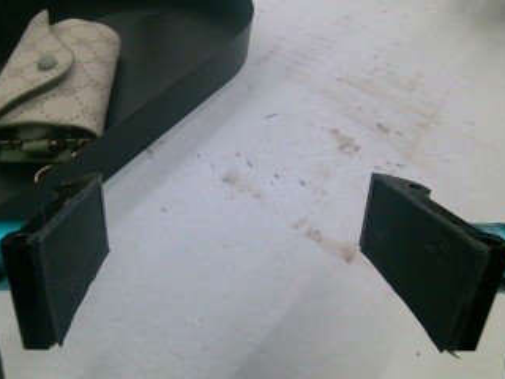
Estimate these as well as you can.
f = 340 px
Query: Judging by the image, how wide do you think the fabric pouch is? Tell me briefly.
Result: Looks like 62 millimetres.
